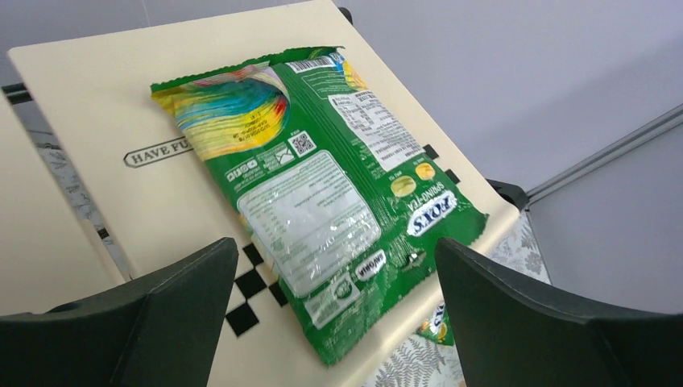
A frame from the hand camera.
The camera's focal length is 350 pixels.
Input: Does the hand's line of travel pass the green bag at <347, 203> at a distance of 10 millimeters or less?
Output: No.
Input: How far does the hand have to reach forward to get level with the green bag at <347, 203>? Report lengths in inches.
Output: 1.5
